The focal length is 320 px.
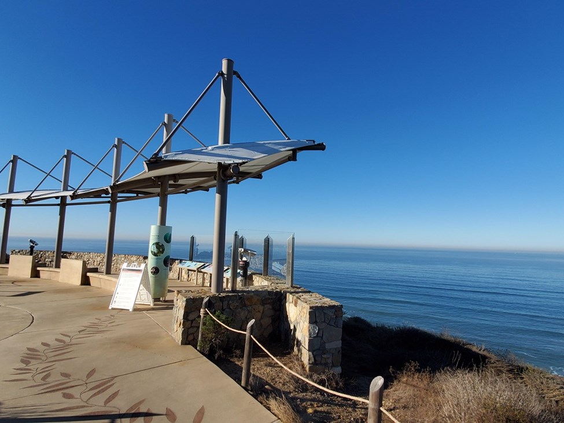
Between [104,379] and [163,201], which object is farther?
[163,201]

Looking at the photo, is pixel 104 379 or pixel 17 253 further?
pixel 17 253

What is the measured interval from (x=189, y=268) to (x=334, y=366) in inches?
345

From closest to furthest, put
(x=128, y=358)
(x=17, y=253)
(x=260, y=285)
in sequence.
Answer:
1. (x=128, y=358)
2. (x=260, y=285)
3. (x=17, y=253)

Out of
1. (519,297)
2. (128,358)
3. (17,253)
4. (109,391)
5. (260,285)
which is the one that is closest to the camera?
(109,391)

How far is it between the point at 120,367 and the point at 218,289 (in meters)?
2.41

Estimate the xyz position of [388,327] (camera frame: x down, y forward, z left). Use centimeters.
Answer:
(505, 1383, -467)

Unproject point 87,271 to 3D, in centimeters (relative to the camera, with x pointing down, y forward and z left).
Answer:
(252, 1371, 813)

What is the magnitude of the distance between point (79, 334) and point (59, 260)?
12496 mm

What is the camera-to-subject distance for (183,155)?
648cm

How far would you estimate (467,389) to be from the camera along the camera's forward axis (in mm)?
4698

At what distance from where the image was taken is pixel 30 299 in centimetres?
1005

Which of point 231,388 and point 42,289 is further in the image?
point 42,289

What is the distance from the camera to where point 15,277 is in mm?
15654

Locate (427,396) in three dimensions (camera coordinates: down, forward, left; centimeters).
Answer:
(319, 546, -253)

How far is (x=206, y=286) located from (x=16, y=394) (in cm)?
833

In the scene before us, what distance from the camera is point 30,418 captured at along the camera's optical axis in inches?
136

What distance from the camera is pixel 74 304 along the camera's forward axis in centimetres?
940

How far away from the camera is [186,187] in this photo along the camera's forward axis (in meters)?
12.8

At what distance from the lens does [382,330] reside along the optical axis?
468 inches

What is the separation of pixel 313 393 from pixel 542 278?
8988cm

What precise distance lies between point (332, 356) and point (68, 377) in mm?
4319

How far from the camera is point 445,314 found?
1223 inches
